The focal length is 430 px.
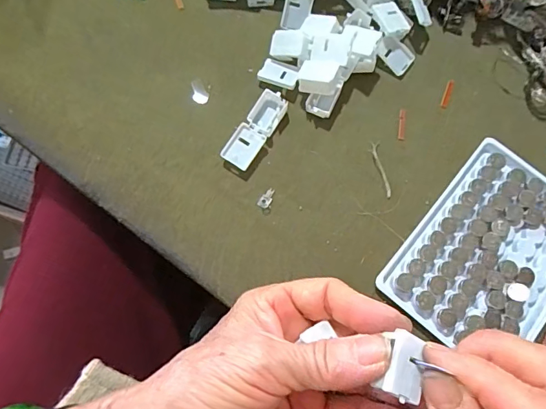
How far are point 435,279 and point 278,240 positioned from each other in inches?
3.91

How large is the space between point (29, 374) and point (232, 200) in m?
0.197

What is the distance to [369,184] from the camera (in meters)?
0.287

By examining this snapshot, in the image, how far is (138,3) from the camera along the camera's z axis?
31.2 cm

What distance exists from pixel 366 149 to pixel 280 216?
0.075 m

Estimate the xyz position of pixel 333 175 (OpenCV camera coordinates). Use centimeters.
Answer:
(4.0, -1.9, 28.7)

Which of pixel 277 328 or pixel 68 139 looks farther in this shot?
pixel 68 139

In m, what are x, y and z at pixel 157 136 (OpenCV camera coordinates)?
(-0.077, -0.046, 0.289)

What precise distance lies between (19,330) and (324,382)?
0.252 meters

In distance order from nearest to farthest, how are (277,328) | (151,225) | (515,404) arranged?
(515,404) → (277,328) → (151,225)

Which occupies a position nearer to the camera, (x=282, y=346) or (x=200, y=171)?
(x=282, y=346)

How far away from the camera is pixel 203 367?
186 mm

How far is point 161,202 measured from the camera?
278mm

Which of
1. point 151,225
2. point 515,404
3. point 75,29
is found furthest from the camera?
point 75,29

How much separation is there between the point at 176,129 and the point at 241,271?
105 mm

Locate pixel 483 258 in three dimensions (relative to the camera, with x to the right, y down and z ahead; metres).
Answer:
(0.131, 0.034, 0.271)

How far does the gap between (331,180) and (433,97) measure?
0.320ft

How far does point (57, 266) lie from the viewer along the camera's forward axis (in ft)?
1.078

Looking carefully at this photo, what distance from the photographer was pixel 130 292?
331 mm

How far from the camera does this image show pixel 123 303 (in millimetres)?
329

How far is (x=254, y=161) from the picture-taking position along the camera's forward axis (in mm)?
283

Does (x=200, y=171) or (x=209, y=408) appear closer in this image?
(x=209, y=408)

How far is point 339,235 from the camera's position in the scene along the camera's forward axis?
0.913 feet
